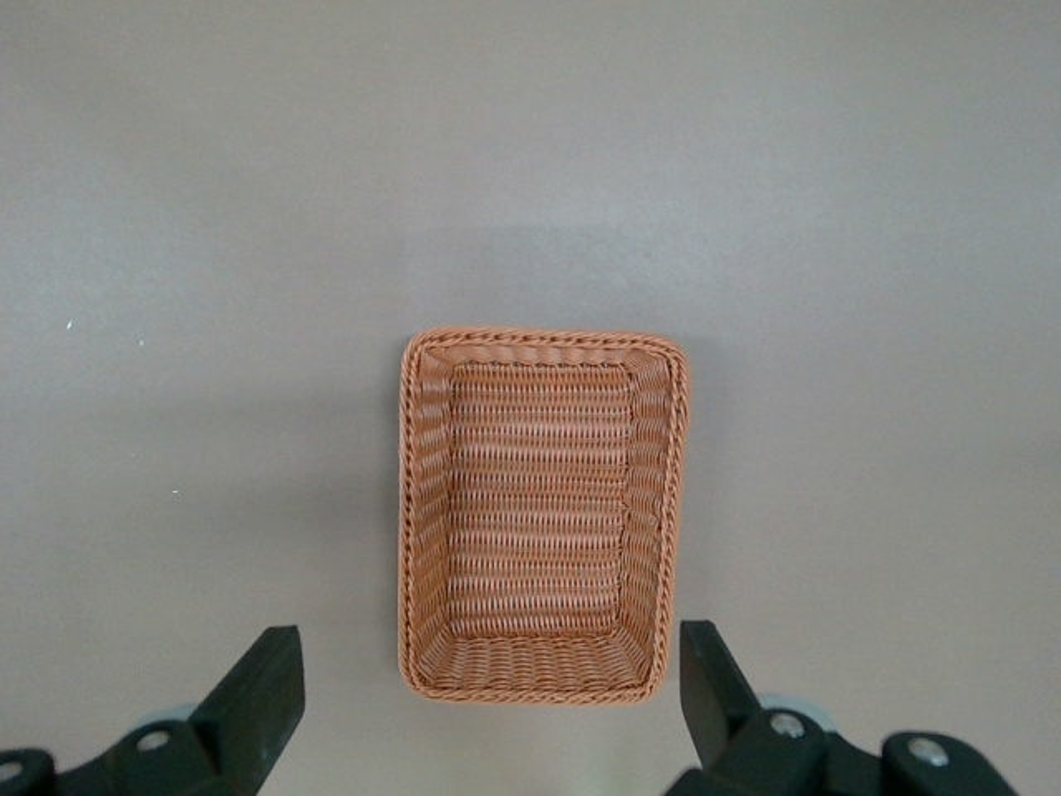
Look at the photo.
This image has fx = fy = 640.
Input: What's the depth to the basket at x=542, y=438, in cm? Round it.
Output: 60
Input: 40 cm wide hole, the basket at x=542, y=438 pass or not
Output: yes
